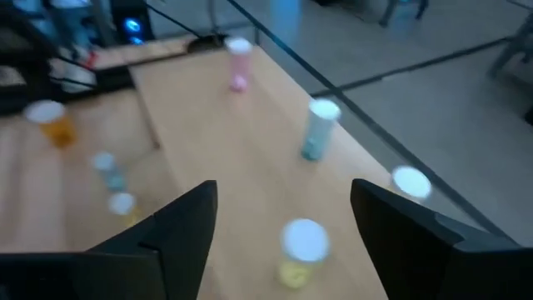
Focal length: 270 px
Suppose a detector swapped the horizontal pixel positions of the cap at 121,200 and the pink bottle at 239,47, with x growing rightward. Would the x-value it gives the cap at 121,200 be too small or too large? too large
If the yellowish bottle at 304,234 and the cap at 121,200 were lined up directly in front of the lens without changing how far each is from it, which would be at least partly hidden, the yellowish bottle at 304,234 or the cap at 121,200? the cap
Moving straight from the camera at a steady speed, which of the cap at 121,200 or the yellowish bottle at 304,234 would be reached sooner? the yellowish bottle
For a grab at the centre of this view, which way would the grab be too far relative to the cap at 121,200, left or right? right
